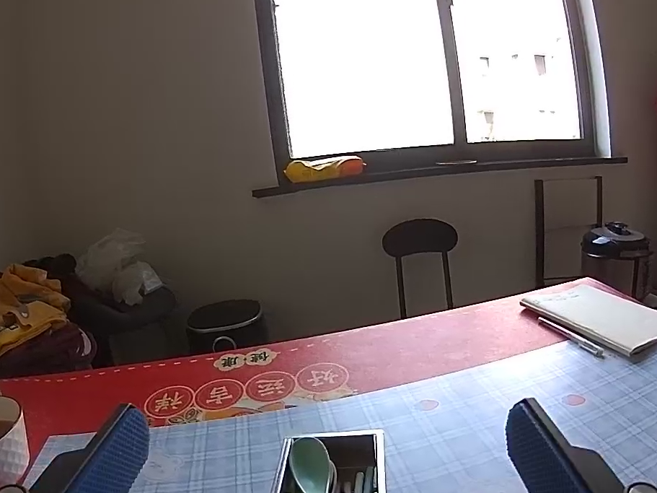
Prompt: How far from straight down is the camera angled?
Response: 78 degrees

